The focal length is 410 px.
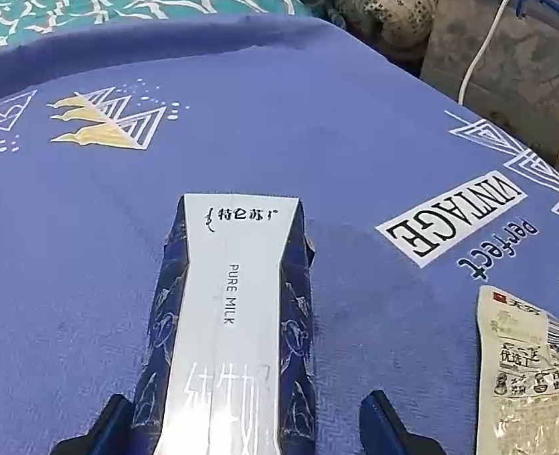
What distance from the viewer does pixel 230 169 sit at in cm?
25.6

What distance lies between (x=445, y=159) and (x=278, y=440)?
287mm

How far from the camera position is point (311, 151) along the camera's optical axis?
0.288 metres

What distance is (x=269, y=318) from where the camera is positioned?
0.380 feet

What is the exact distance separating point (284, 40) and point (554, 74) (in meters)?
0.398

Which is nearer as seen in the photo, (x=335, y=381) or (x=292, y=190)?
(x=335, y=381)

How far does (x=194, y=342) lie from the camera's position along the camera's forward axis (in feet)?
0.357

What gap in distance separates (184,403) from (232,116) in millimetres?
259

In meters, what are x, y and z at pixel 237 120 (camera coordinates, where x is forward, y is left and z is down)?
(0.312, 0.031, -0.084)

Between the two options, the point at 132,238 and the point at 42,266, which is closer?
the point at 42,266

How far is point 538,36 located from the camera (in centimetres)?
47.0

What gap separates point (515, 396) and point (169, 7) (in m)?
0.611

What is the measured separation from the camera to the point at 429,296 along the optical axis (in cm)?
19.8

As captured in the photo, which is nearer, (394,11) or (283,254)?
(283,254)

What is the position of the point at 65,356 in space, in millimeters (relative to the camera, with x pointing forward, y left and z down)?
(143, 86, 49)

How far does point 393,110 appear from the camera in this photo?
1.231ft

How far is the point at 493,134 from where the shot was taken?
383mm
